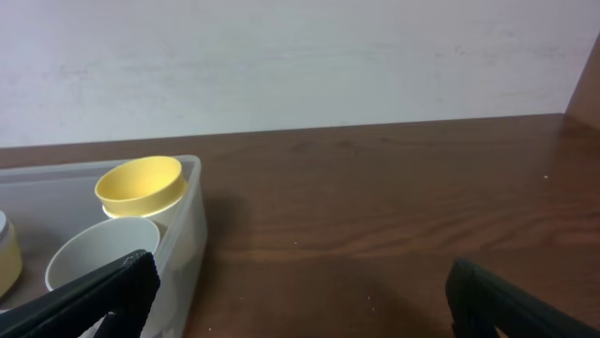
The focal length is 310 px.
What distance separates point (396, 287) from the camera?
Estimated at 284 mm.
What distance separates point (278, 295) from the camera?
Estimated at 285 mm.
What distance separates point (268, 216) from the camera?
Estimated at 387 mm.
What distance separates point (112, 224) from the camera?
Estimated at 250 mm.
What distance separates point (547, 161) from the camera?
Estimated at 458 mm.
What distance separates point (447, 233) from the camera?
Estimated at 341 mm.
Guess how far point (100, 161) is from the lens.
It's roughly 551 mm from the lens.
